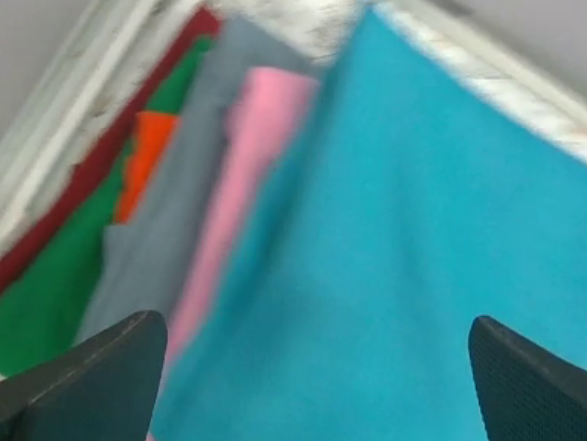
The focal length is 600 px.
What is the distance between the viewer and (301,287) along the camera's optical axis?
0.722 ft

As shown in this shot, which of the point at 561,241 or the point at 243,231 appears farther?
the point at 561,241

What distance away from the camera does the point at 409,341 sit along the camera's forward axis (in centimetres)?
23.1

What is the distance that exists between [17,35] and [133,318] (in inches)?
9.63

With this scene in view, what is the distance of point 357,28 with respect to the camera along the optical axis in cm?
24.4

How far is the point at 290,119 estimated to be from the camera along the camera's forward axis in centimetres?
23.5

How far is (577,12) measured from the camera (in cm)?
37.4

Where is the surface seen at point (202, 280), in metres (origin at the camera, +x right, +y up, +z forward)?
(-0.034, -0.023, 0.226)

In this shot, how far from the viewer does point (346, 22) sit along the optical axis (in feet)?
1.28

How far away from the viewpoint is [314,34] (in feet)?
1.26

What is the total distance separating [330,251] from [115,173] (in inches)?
5.56

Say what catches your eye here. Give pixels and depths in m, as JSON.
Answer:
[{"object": "orange-red t-shirt", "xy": [151, 144], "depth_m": 0.290}, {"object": "green t-shirt", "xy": [48, 304], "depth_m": 0.288}]

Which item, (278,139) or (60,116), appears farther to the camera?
(60,116)

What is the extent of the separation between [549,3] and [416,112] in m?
0.20

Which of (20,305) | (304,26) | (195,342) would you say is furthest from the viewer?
(304,26)

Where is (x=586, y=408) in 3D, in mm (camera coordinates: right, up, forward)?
(42, -27, 83)

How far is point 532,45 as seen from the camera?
42.0 cm

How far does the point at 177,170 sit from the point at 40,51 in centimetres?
15.1
